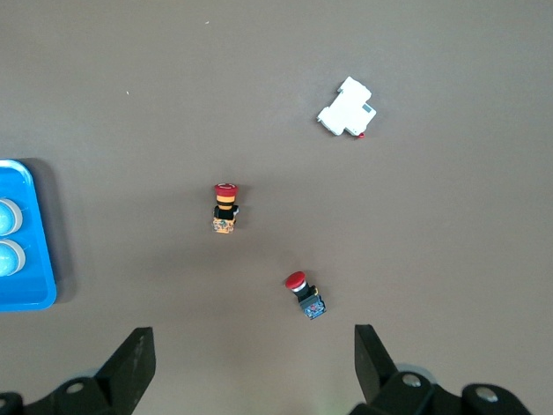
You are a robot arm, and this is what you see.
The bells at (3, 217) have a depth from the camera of 55.5 centimeters.
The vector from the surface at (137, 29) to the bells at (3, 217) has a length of 37.6 centimeters.
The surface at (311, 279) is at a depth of 59.6 centimeters.
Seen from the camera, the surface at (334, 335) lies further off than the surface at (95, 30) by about 9.3 centimeters.
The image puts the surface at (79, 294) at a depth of 61.7 centimeters.
